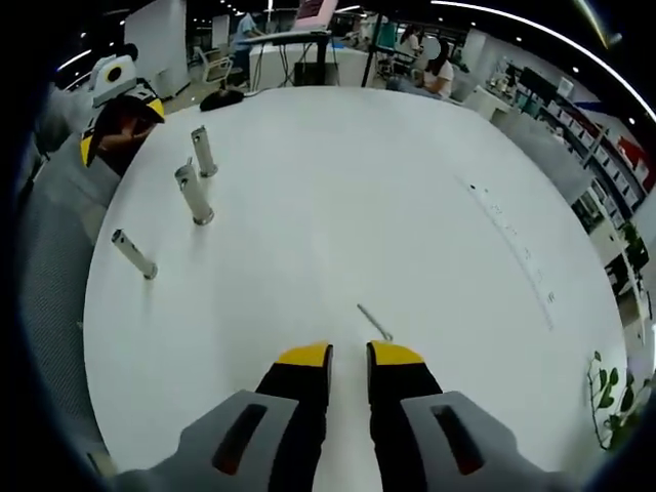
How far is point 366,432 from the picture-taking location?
0.376ft

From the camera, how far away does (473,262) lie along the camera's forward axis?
0.699 feet

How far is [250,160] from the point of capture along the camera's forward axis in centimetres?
25.8

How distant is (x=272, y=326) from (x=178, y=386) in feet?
0.329

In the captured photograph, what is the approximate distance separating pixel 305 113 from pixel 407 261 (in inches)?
13.58

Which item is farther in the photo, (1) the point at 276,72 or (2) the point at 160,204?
(1) the point at 276,72

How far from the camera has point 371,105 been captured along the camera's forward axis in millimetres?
436

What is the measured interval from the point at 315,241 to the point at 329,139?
19.5 cm

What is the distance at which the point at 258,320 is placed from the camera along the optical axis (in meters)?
0.153

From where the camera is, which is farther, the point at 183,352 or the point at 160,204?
the point at 160,204

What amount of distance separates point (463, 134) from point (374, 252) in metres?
0.487

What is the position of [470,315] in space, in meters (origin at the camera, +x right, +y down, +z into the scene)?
(0.128, 0.066, 0.177)

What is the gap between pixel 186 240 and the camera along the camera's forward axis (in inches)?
7.09

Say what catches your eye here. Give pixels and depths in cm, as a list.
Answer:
- cotter pin [374, 321]: 16.6 cm

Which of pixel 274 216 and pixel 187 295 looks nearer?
pixel 187 295

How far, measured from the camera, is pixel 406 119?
41.7 centimetres

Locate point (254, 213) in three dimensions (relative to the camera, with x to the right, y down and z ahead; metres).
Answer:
(-0.088, -0.035, 0.209)

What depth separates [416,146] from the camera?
342mm
